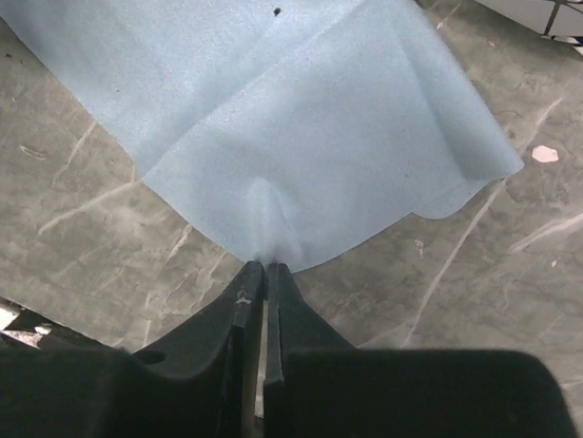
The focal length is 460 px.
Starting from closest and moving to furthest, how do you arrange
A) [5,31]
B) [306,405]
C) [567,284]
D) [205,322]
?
[306,405] → [205,322] → [5,31] → [567,284]

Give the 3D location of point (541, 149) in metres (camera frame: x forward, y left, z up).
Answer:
(0.139, -0.075, 0.021)

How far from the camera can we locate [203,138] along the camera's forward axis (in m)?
0.14

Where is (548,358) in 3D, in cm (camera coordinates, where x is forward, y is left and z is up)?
(16.7, -9.3, -5.0)

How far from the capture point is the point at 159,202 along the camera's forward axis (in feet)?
0.47

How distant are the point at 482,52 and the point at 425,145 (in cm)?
3.0

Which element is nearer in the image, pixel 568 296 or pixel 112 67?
pixel 112 67

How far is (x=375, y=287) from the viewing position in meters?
0.16

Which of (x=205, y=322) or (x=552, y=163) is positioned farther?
(x=552, y=163)

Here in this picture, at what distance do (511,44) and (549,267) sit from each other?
74 mm

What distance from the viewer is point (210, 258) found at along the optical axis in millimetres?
151

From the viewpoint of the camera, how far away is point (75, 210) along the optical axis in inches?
5.71

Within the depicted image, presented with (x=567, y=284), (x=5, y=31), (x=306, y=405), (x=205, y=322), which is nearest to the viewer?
(x=306, y=405)

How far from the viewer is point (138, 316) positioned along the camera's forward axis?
159 millimetres

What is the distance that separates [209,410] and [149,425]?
0.46 inches

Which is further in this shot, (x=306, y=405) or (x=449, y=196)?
(x=449, y=196)

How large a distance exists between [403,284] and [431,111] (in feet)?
0.19

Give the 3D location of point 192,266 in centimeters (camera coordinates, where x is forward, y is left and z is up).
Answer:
(15.3, 3.3, -1.6)

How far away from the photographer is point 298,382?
0.03 m

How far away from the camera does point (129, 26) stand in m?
0.12

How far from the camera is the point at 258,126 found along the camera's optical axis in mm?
133

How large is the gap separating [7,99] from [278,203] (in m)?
0.09

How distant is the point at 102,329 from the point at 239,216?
6.7 centimetres
